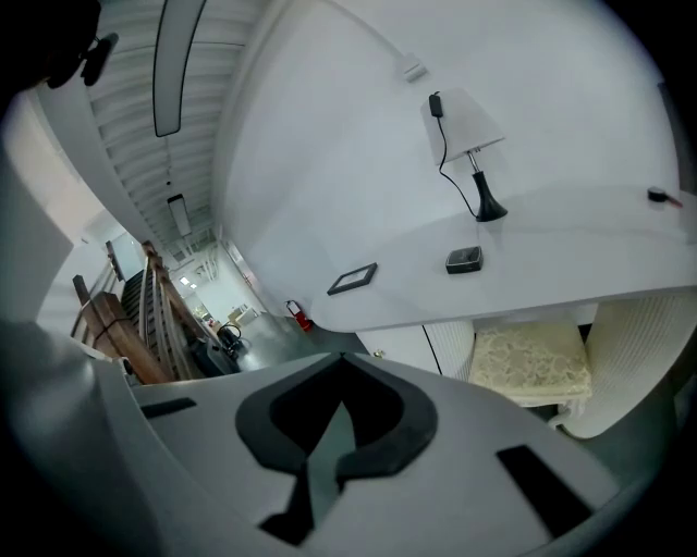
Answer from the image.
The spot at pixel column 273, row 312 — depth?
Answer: About 3.28m.
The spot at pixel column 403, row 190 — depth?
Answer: About 0.65m.
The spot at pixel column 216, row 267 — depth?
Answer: About 3.54m.
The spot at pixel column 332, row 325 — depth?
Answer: About 0.36m.
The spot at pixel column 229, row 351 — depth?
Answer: About 2.55m.
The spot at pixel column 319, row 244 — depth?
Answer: About 1.17m.
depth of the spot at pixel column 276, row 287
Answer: About 2.29m.
